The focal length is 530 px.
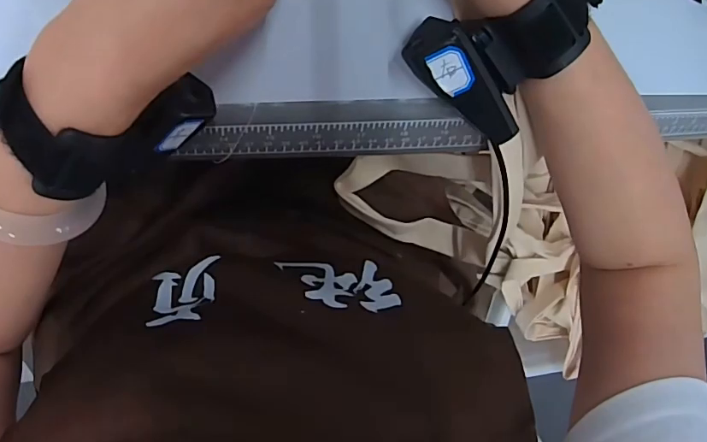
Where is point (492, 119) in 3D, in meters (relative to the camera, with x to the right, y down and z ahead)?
(0.073, -0.048, 0.262)

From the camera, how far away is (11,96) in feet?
0.50

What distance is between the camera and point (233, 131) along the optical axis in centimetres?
27.4

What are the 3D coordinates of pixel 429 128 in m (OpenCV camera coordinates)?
(0.045, -0.051, 0.301)

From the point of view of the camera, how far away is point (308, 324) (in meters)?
0.25

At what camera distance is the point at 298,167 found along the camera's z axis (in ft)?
1.55

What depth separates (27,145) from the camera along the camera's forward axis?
0.16m

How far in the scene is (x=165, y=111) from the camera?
0.681ft

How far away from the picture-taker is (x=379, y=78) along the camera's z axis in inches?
10.73

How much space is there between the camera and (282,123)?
277mm

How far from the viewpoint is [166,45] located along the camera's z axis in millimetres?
163
